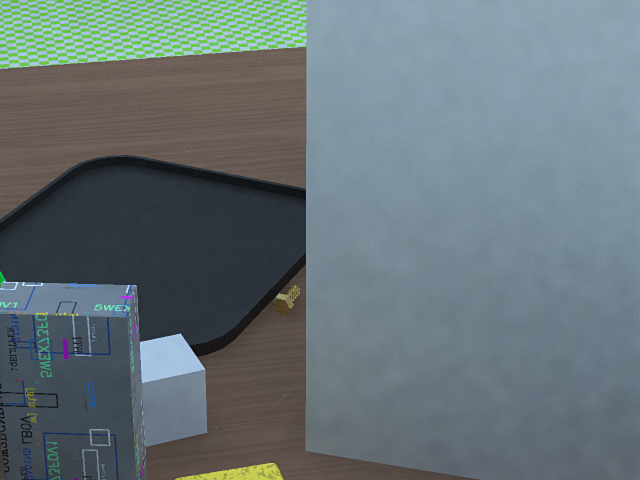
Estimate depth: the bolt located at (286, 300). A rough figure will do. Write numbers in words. One hundred thirty-four centimetres.
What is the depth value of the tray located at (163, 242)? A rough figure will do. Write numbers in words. One hundred forty-five centimetres.
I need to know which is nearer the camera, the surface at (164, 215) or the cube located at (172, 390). The cube located at (172, 390).
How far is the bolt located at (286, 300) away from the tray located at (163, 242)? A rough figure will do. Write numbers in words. Seventeen centimetres.
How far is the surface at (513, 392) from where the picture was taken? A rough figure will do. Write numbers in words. One hundred ten centimetres.
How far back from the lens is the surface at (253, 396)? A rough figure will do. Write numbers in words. One hundred twenty-three centimetres.
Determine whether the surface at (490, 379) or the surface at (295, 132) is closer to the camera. The surface at (490, 379).
